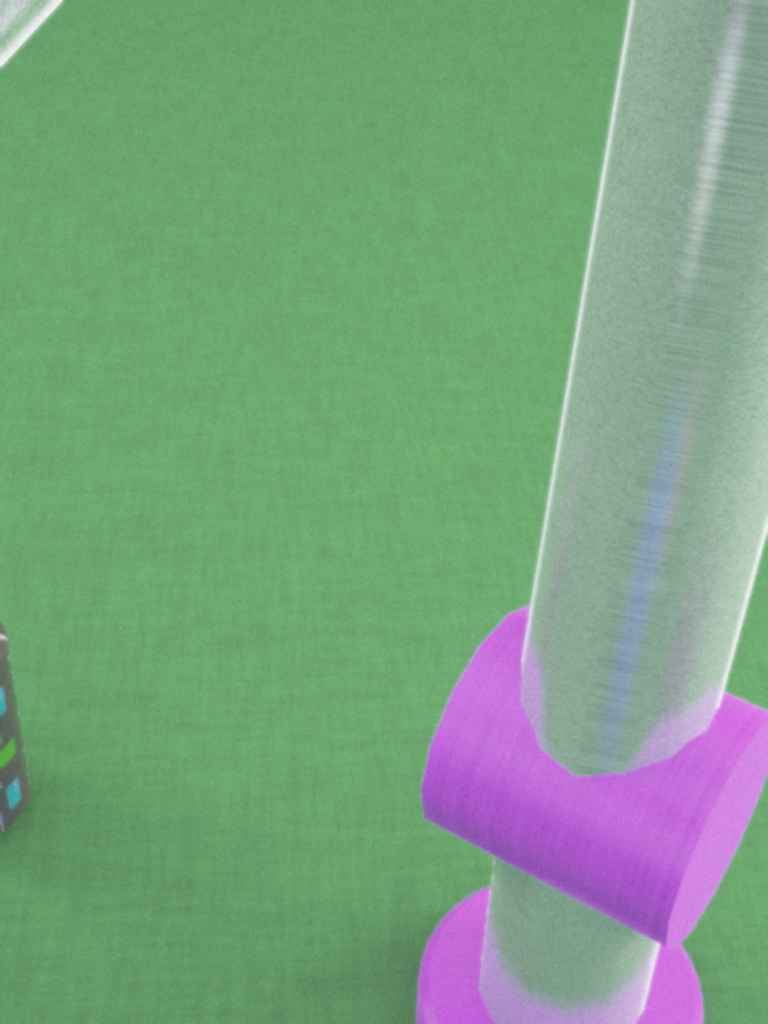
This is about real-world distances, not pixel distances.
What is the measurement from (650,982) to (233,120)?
98.7 centimetres

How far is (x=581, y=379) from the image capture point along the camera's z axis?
1.565 feet

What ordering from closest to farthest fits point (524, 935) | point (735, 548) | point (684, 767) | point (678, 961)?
point (735, 548) → point (684, 767) → point (524, 935) → point (678, 961)

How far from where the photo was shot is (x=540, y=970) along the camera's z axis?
61.5cm

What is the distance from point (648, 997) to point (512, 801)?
0.562ft

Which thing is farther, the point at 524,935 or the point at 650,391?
the point at 524,935

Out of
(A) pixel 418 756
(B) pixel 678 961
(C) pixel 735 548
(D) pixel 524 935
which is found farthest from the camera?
(A) pixel 418 756

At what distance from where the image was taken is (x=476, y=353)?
1.137 meters

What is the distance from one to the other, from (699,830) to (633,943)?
0.330 ft

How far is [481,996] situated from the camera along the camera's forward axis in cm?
66.8

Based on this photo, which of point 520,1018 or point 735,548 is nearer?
point 735,548

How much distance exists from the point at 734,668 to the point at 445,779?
36.2 cm

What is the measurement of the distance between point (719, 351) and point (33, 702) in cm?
51.8

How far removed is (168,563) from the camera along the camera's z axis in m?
0.939

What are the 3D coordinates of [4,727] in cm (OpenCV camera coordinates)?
(-18.1, 10.3, 73.2)

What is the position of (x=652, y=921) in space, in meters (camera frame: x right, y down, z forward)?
(0.095, 0.145, 0.543)

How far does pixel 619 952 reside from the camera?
0.602 meters

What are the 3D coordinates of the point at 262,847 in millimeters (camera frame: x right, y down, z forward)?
(-61, 168, 771)

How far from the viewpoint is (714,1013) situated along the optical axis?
70.6 centimetres

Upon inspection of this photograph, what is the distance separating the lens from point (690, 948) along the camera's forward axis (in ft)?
2.405

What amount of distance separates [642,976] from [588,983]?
2.8 cm

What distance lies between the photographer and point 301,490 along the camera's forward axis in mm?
1000
